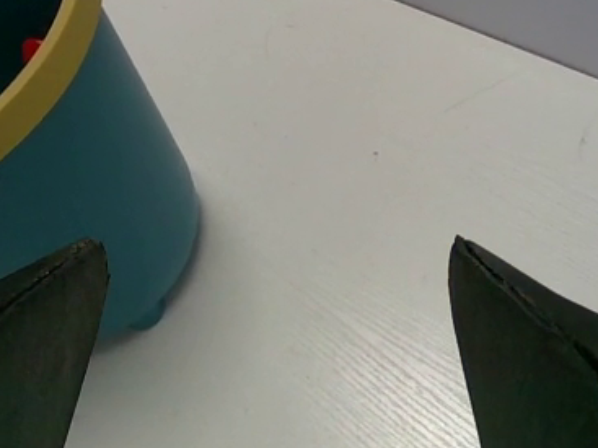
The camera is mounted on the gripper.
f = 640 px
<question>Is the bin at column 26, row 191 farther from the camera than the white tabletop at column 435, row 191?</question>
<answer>No.</answer>
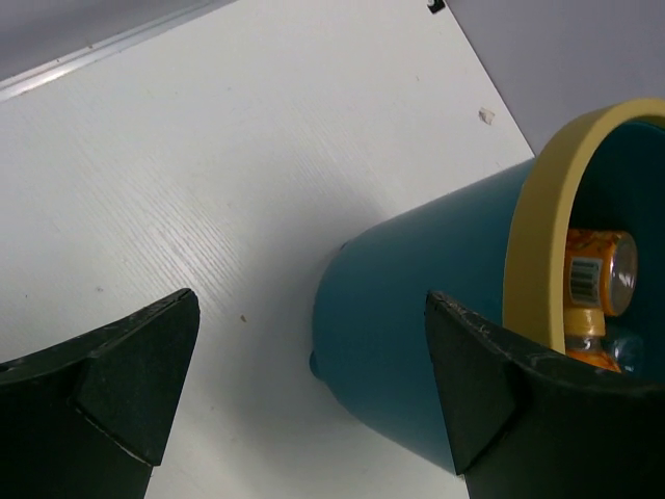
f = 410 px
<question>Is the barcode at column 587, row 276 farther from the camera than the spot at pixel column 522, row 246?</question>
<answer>Yes.</answer>
